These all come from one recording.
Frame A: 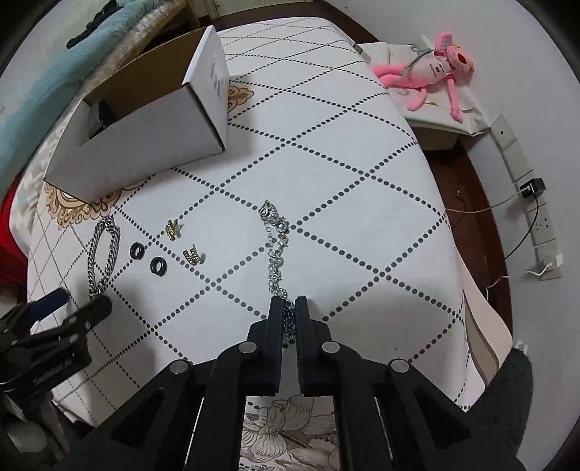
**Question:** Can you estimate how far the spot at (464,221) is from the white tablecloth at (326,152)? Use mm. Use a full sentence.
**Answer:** The 3D distance between the white tablecloth at (326,152) and the spot at (464,221) comes to 670 mm.

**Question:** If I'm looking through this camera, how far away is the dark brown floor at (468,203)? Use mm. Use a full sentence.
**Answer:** The dark brown floor at (468,203) is at a depth of 557 mm.

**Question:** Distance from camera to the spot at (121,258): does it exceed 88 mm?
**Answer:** Yep

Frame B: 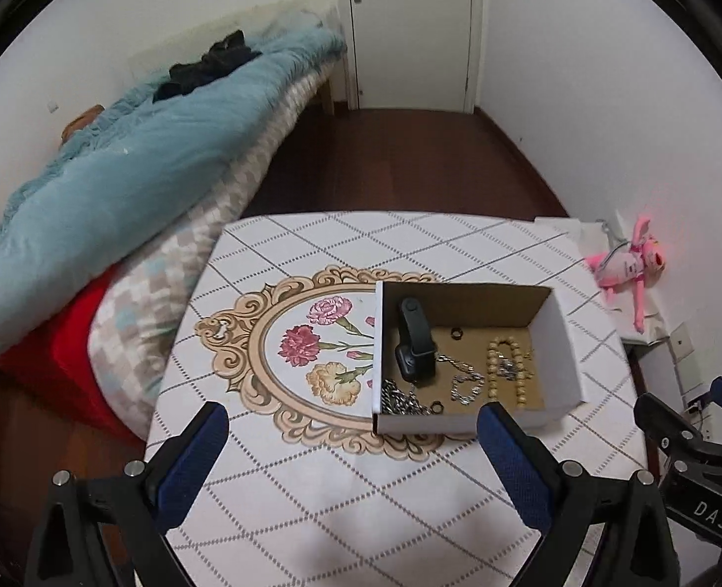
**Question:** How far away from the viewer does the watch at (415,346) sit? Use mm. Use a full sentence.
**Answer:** Relative to the camera, the watch at (415,346) sits at a depth of 251 mm.

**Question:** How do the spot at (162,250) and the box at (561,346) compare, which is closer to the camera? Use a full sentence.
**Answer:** Of the spot at (162,250) and the box at (561,346), the camera is closer to the box at (561,346).

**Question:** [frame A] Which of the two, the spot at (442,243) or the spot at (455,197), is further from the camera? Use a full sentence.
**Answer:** Measured from the camera, the farther of the spot at (442,243) and the spot at (455,197) is the spot at (455,197).

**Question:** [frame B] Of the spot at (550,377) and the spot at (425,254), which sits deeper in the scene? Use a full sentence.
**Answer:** Measured from the camera, the farther of the spot at (550,377) and the spot at (425,254) is the spot at (425,254).

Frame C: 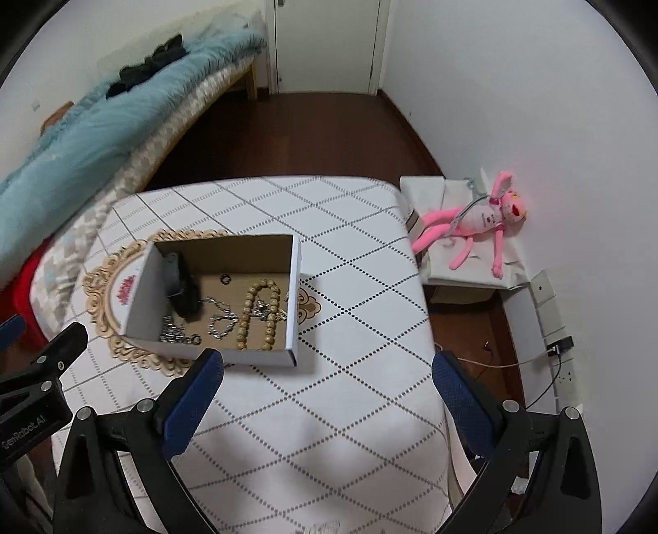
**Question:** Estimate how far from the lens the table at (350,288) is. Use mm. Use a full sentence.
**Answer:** The camera depth at the table at (350,288) is 306 mm.

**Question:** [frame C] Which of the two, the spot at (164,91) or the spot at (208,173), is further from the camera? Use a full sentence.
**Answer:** Comparing the spot at (208,173) and the spot at (164,91), the more distant object is the spot at (208,173).

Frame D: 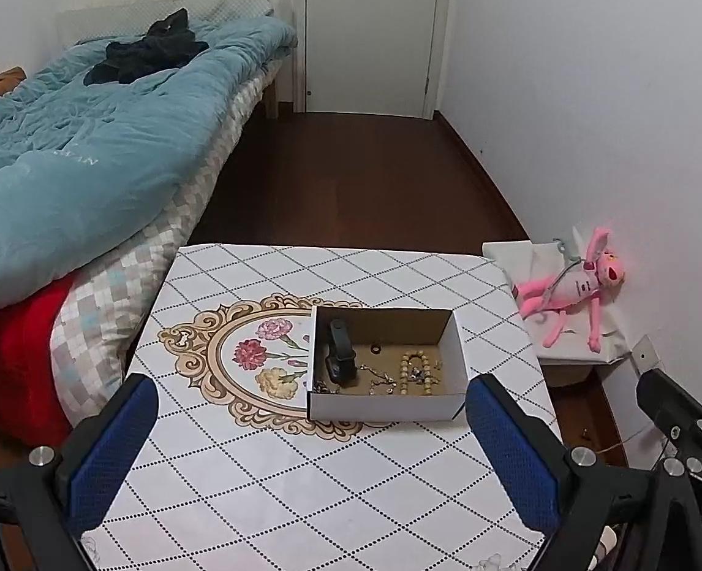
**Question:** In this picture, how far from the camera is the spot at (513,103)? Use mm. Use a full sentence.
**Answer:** Measured from the camera, the spot at (513,103) is 1347 mm away.

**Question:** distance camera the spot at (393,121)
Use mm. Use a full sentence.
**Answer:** The depth of the spot at (393,121) is 2266 mm.

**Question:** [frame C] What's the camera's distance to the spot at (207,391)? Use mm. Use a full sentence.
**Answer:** Along the camera's viewing axis, the spot at (207,391) is 88 mm out.

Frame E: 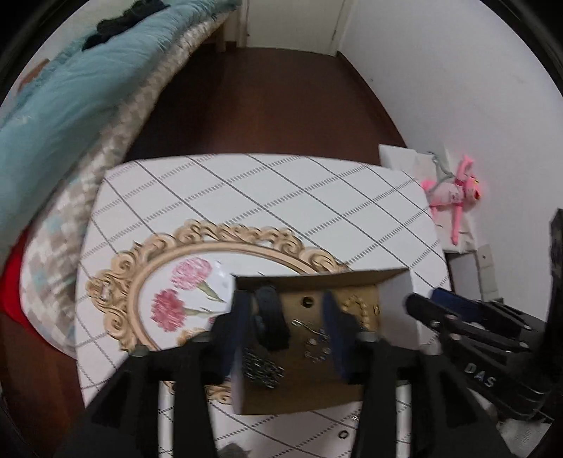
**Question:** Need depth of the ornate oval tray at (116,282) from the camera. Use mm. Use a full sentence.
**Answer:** The ornate oval tray at (116,282) sits 210 mm from the camera.

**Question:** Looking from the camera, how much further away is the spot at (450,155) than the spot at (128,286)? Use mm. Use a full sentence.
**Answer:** The spot at (450,155) sits deeper in the scene than the spot at (128,286), by 431 mm.

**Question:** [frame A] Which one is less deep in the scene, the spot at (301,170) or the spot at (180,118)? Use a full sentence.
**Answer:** Between the spot at (301,170) and the spot at (180,118), the lens is nearest to the spot at (180,118).

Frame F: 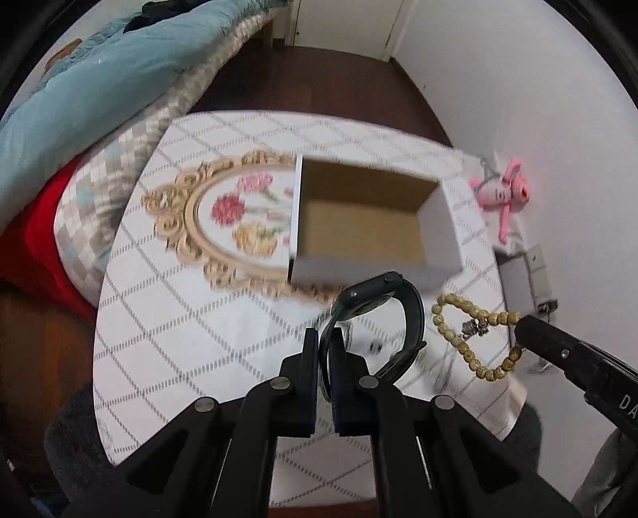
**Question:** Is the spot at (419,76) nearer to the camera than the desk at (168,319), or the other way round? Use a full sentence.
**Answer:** Of the spot at (419,76) and the desk at (168,319), the one nearer the lens is the desk at (168,319).

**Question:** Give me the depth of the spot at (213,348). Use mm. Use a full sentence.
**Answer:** The spot at (213,348) lies at roughly 223 mm from the camera.

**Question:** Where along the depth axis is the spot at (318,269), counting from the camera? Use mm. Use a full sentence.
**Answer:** Measured from the camera, the spot at (318,269) is 223 mm away.

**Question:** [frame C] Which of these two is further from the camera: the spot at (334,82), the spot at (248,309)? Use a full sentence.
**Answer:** Given the spot at (334,82) and the spot at (248,309), the farther one from the lens is the spot at (334,82).

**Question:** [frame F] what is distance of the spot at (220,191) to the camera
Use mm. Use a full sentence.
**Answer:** The estimated depth of the spot at (220,191) from the camera is 287 mm.

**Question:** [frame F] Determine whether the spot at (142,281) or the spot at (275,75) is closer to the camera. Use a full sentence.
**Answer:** Looking at the spot at (142,281) and the spot at (275,75), the camera sits closer to the spot at (142,281).

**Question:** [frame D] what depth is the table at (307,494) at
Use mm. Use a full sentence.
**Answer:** The camera sees the table at (307,494) at a depth of 355 mm.

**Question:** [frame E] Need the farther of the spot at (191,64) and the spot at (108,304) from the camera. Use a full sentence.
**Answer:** Of the spot at (191,64) and the spot at (108,304), the one sitting further away is the spot at (191,64).

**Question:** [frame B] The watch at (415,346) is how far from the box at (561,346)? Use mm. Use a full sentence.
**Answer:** The distance separating the box at (561,346) and the watch at (415,346) is roughly 141 mm.

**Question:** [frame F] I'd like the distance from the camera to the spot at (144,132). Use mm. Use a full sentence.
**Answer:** Judging by eye, the spot at (144,132) is 303 mm from the camera.

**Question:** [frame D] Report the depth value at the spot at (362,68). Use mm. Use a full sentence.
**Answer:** The camera sees the spot at (362,68) at a depth of 2079 mm.

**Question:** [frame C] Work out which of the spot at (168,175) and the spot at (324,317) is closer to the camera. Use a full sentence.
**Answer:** Looking at the spot at (168,175) and the spot at (324,317), the camera sits closer to the spot at (324,317).

